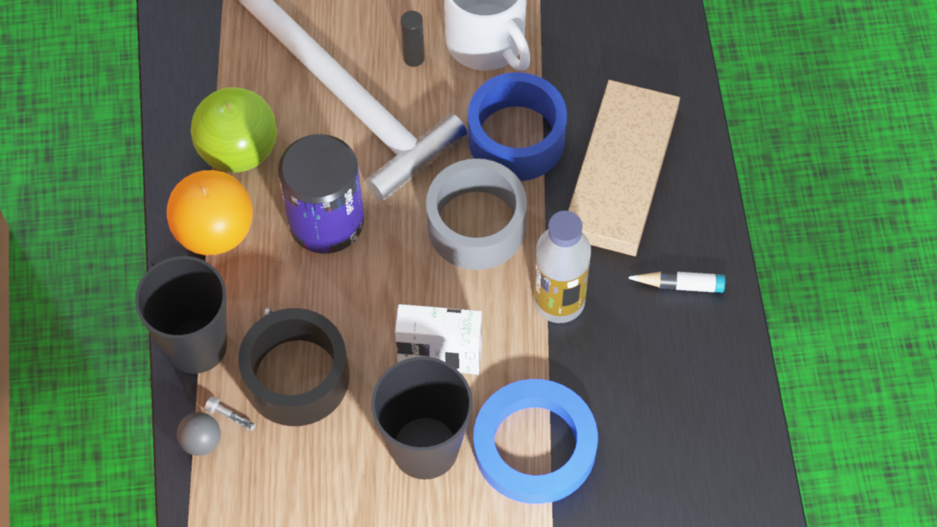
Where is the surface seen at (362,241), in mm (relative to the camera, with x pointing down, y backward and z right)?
(-21, -1842, -103)

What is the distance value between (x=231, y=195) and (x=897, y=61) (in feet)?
4.004

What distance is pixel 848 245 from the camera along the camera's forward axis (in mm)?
2531

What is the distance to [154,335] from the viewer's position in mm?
1698

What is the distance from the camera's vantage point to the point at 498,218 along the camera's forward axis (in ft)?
6.077

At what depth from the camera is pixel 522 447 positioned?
1746mm

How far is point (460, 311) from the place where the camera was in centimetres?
171.7

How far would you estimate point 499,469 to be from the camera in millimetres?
1711

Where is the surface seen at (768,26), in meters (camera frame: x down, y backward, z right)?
(-0.335, -2.687, 0.425)

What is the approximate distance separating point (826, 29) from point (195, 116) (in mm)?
1161

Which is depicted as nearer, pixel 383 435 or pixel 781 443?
pixel 383 435

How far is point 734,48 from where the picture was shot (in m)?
2.671

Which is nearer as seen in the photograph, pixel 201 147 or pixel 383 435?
pixel 383 435

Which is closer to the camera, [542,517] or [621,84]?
[542,517]

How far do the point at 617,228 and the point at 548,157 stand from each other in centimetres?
10.0

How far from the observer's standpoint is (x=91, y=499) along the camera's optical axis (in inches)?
93.60

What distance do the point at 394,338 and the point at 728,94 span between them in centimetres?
99.5

